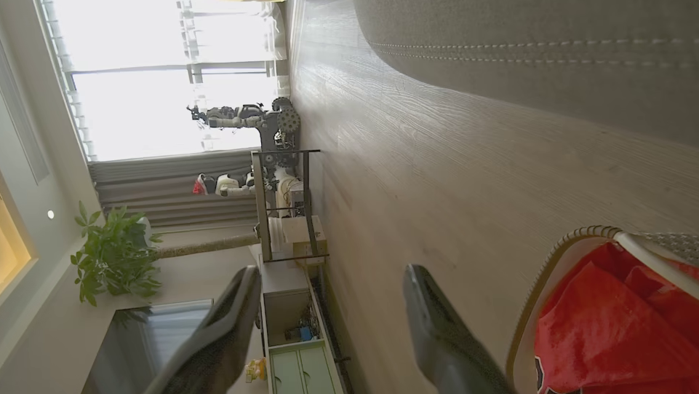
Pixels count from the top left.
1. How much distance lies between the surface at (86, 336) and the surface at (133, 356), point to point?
1.6 feet
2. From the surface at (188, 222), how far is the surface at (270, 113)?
5.2 feet
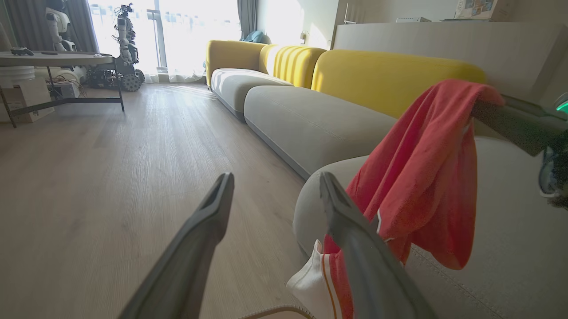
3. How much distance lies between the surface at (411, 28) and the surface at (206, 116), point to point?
5.7 feet
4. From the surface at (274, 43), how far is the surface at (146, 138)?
7.6 feet
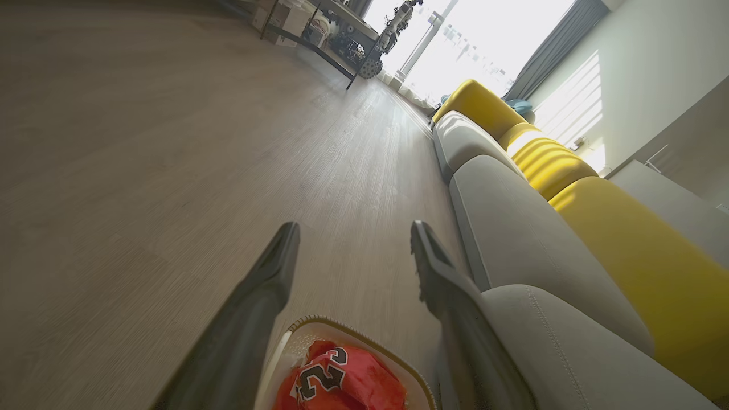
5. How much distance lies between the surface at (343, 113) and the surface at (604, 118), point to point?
6.9 feet
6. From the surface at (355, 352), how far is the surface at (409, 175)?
4.3 feet
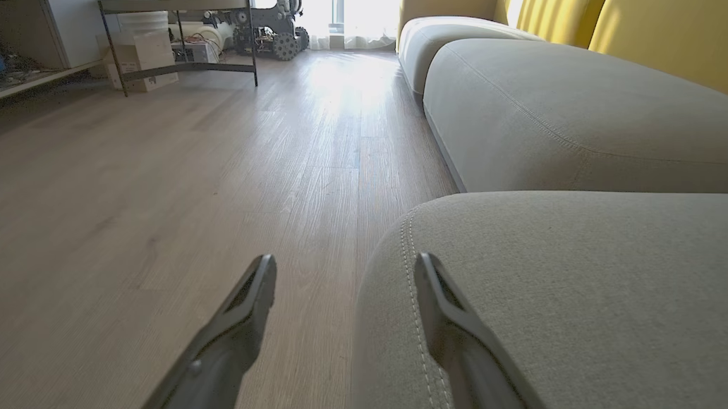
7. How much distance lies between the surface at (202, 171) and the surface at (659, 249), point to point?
3.8 feet
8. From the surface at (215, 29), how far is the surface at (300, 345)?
10.0 feet
